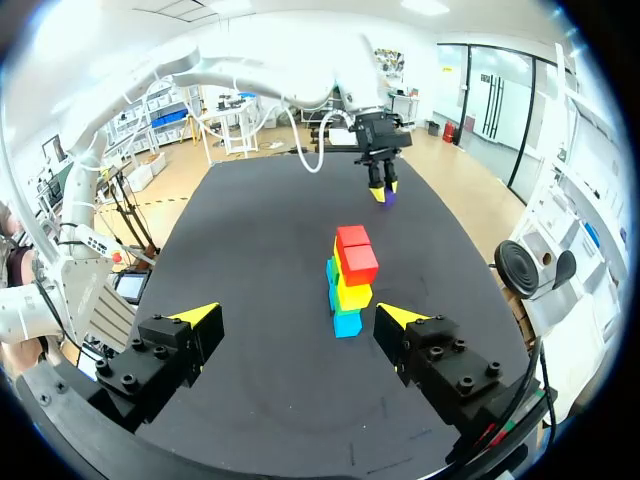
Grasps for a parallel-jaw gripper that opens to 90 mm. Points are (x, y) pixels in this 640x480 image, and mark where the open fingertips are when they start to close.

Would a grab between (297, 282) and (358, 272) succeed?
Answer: No

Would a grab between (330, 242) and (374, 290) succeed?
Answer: Yes

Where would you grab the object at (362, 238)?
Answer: [[325, 269], [382, 267]]

